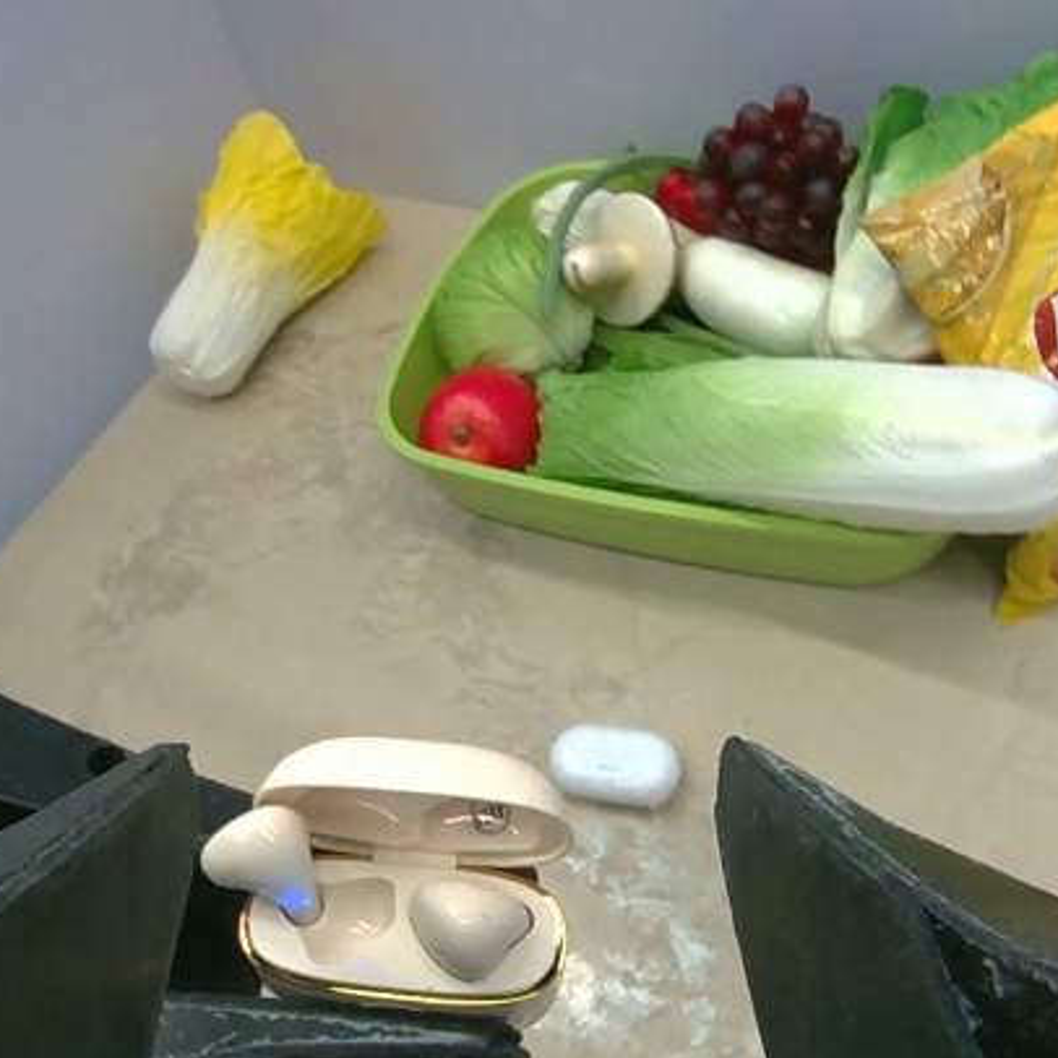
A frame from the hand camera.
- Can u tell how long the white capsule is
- approximately 67 millimeters
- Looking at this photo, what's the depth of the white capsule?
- approximately 515 millimeters
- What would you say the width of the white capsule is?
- approximately 37 millimeters
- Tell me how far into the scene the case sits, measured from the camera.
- approximately 169 millimeters
